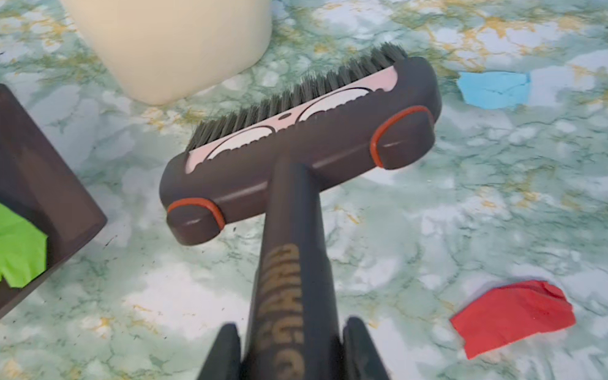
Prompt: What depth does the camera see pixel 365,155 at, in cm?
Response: Roughly 15.3 cm.

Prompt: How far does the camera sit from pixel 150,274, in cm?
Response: Roughly 36.5 cm.

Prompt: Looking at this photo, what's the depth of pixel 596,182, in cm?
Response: Roughly 39.6 cm.

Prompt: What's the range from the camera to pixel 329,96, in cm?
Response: Roughly 16.3 cm.

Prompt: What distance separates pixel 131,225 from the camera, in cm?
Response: Roughly 38.1 cm.

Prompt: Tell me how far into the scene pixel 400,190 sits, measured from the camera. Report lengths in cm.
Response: Roughly 39.3 cm.

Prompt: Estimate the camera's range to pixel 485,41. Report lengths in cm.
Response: Roughly 46.0 cm.

